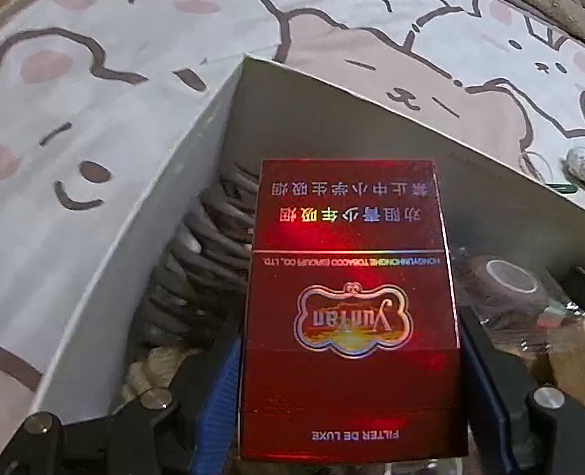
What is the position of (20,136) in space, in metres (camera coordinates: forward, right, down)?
(0.248, -0.195, -0.067)

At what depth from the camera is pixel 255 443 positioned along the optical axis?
93 millimetres

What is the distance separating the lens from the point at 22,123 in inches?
9.93

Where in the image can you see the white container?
(188, 178)

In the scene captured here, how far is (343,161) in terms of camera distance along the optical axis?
0.125 meters

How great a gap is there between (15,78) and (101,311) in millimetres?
260

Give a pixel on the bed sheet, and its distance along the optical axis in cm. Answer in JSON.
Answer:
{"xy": [9, 150], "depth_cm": 24.0}

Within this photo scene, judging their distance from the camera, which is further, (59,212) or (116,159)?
(116,159)

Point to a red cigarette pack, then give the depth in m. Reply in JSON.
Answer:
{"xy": [348, 323], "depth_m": 0.103}

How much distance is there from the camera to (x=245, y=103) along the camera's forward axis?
7.85 inches

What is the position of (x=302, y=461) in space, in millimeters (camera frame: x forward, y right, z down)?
(91, 1, 53)

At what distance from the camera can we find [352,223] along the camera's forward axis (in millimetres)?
115

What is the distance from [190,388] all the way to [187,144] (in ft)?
0.315

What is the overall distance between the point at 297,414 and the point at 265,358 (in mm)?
16

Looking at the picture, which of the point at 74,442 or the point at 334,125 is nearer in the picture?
the point at 74,442

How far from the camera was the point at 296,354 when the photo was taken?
0.332ft

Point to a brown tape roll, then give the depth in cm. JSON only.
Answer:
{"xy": [503, 288], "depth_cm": 18.1}

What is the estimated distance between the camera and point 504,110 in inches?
16.85

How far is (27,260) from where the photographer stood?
21.0cm

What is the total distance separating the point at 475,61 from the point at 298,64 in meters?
0.253

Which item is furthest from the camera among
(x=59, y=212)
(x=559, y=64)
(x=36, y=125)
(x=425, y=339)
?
(x=559, y=64)
